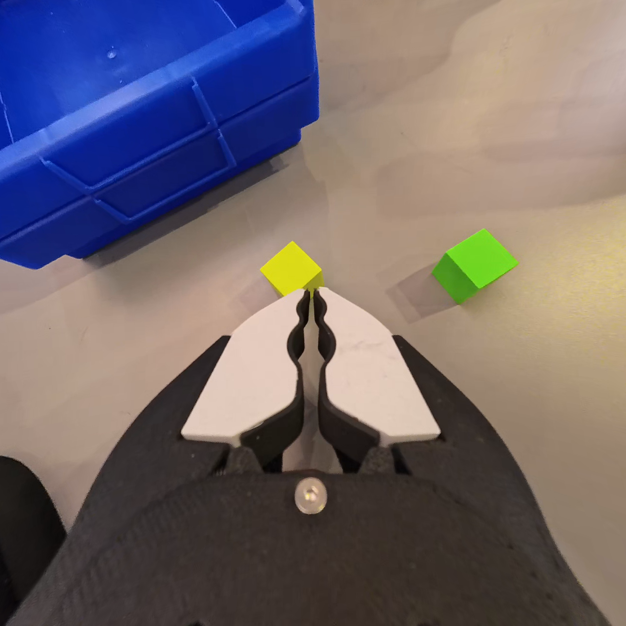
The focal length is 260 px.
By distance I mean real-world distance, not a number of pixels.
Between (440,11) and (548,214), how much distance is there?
203 mm

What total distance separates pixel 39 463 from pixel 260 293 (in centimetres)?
16.4

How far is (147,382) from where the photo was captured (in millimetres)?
162

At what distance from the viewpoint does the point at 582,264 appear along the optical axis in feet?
0.502

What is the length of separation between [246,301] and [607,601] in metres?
0.223

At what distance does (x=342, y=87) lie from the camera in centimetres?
20.9

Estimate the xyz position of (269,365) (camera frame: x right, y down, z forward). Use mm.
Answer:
(-14, 16, 82)

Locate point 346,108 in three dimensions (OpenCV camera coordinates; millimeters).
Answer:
(26, -158, 203)

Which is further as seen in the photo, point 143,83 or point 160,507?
point 143,83

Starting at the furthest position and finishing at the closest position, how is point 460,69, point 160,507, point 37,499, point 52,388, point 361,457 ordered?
point 460,69, point 52,388, point 37,499, point 361,457, point 160,507

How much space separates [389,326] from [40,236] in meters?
0.202

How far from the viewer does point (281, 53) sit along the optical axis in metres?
0.128

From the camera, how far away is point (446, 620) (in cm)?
3.6

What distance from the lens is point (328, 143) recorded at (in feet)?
0.645

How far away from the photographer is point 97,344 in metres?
0.173

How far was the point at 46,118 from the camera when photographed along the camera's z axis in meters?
0.194

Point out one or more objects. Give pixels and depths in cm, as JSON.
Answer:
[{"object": "table", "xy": [440, 152], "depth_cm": 18.4}, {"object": "blue bin", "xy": [152, 118], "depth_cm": 12.5}, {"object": "yellow cube", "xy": [290, 267], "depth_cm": 14.5}, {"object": "green cube", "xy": [474, 267], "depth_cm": 13.4}]

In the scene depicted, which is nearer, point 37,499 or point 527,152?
point 37,499
